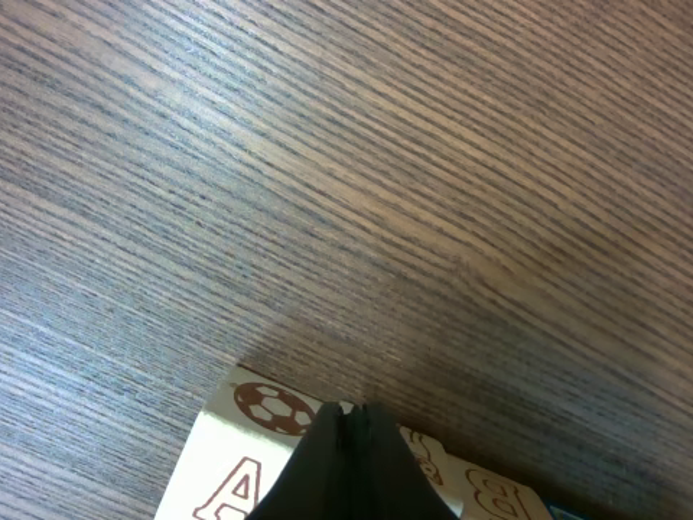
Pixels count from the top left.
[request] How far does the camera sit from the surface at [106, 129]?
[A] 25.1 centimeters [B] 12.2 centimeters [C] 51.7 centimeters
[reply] [B]
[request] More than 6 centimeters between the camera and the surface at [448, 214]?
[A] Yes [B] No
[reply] [A]
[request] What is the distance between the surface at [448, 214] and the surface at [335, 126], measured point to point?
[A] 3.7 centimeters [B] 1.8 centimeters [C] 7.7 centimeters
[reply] [A]
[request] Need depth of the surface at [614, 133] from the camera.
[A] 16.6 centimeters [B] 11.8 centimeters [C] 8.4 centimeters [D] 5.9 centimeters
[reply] [B]
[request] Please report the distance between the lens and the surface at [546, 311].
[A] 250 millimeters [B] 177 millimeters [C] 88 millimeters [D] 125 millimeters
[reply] [D]
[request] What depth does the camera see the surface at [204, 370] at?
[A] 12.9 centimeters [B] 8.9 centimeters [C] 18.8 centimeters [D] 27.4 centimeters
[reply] [A]
